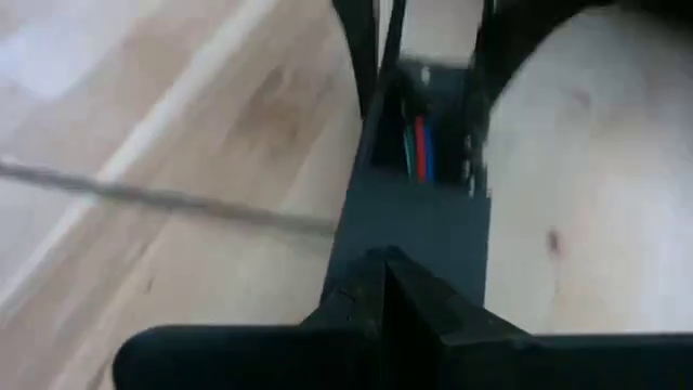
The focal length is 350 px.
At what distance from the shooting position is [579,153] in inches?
6.62

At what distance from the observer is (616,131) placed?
173mm

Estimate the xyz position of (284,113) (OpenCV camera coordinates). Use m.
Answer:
(-0.031, -0.041, 0.170)

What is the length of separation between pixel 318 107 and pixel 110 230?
106 mm

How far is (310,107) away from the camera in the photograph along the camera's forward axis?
172 millimetres

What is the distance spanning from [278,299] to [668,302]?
161 millimetres

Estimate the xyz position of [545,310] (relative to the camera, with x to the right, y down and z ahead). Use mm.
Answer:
(80, 46, 141)

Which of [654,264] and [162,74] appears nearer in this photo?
[654,264]

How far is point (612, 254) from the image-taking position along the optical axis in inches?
5.93

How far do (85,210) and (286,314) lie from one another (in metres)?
0.097

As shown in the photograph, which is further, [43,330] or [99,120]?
[99,120]

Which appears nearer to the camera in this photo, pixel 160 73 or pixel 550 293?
pixel 550 293

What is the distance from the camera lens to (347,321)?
0.060 meters

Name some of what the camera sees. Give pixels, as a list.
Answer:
- zip tie [322,224]

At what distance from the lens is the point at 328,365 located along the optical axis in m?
0.036

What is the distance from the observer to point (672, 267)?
5.88 inches

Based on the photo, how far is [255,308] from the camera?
13.7 centimetres

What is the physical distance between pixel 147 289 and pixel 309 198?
0.243 feet
